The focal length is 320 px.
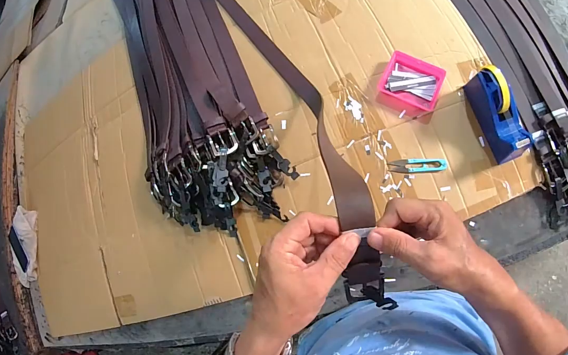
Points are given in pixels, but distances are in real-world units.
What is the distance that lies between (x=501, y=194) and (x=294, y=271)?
43.0 cm

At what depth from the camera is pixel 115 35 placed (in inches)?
32.44

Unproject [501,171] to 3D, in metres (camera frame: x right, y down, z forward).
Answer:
(0.382, -0.015, 0.478)

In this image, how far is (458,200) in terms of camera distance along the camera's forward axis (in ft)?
1.625

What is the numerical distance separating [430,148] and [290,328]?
16.15 inches

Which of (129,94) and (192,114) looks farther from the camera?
(129,94)

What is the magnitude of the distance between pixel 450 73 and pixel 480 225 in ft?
0.934

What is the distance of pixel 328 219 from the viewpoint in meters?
0.284

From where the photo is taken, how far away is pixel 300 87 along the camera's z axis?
0.608 meters

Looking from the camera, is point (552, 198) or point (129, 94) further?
point (129, 94)

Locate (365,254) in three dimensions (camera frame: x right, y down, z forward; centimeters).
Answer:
(7.4, 7.0, 28.3)

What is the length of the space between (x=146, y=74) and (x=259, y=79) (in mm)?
304

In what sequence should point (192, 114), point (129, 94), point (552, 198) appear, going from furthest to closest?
point (129, 94), point (192, 114), point (552, 198)

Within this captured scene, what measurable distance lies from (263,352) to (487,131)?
495mm

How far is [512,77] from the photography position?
0.492 metres

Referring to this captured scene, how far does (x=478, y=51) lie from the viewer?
51.4 centimetres

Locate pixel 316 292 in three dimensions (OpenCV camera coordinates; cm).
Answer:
(2.6, 9.4, 25.4)

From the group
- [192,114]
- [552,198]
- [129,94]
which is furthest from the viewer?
[129,94]

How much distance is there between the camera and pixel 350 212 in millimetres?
285

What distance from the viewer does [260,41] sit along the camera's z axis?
25.90 inches

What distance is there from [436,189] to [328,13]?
41.7 centimetres

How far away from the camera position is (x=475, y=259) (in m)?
0.235
